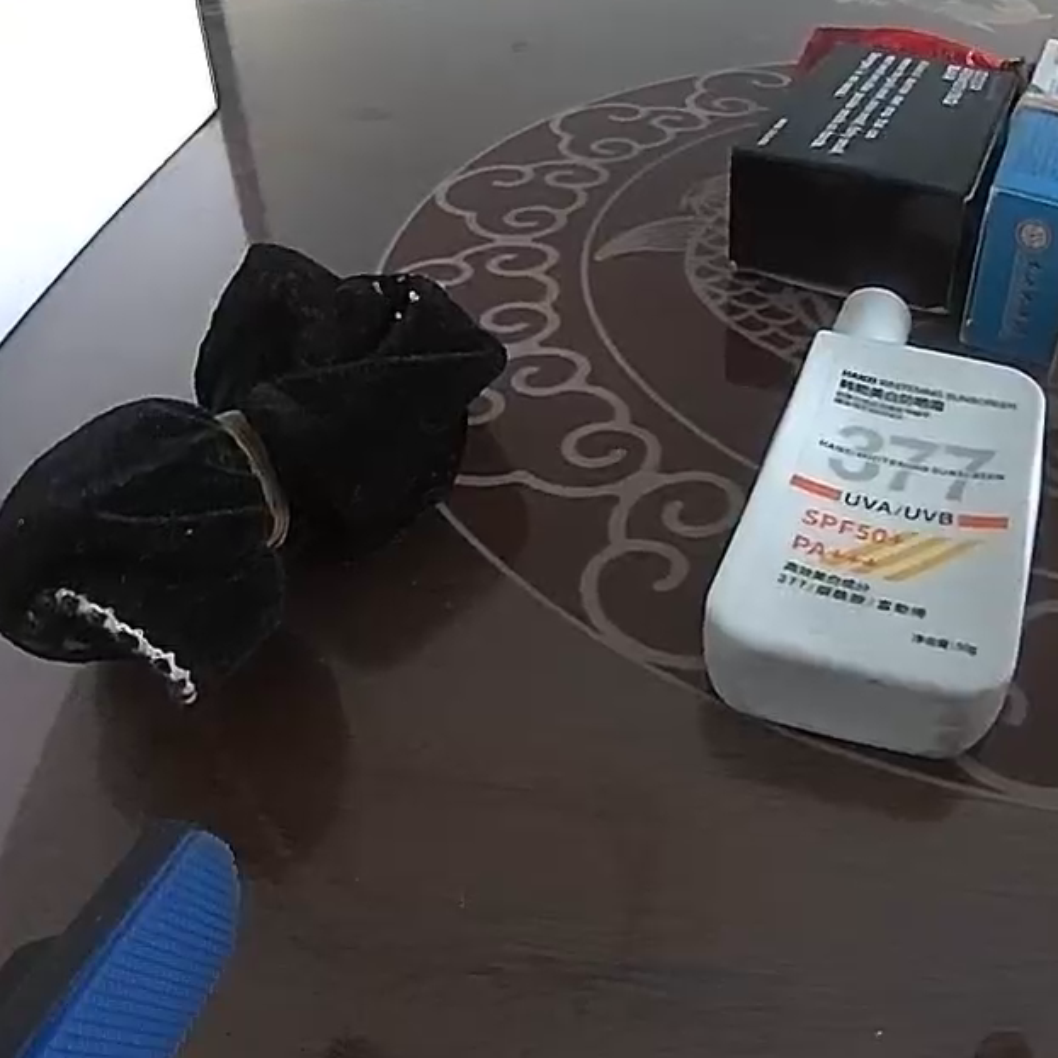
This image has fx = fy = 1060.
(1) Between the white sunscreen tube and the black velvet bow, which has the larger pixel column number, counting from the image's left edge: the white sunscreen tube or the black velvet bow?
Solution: The white sunscreen tube
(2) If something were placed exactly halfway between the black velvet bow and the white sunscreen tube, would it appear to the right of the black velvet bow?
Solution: Yes
